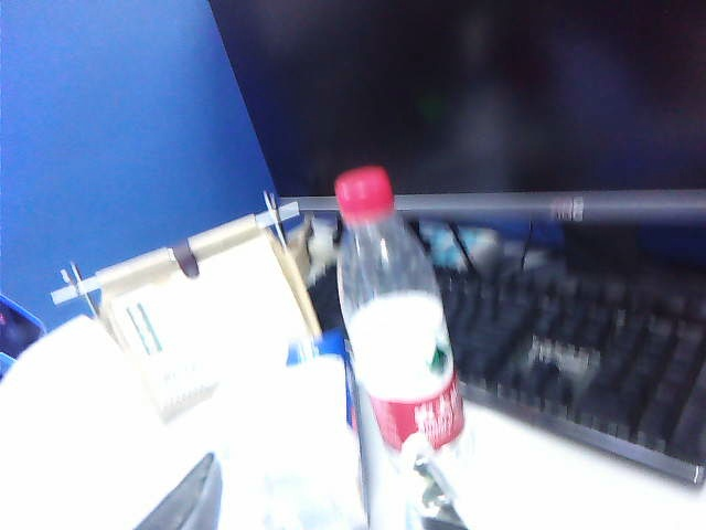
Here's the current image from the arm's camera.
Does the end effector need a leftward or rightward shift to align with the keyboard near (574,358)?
right
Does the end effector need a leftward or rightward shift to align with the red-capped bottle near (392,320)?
right
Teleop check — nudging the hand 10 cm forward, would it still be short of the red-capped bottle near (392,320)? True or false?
true
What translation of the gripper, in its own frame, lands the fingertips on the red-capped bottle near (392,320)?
right 25 mm, down 102 mm, forward 174 mm
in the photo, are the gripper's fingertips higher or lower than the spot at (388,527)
higher
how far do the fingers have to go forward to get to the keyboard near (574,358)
approximately 232 mm
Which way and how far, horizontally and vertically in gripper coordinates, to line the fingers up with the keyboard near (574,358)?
right 169 mm, down 182 mm
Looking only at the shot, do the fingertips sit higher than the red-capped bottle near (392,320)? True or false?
false
